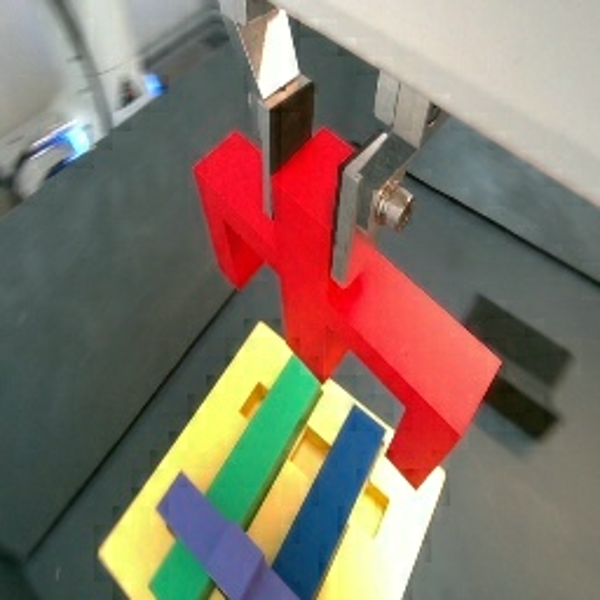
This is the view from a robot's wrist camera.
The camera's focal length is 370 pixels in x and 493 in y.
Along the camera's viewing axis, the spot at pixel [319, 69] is 621 mm out.
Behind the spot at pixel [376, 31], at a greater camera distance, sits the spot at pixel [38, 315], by 301 mm.
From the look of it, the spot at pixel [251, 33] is 118 mm from the camera.
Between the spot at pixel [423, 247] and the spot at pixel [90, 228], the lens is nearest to the spot at pixel [90, 228].
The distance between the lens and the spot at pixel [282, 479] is 351 mm.
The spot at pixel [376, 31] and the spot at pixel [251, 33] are 62 mm apart.
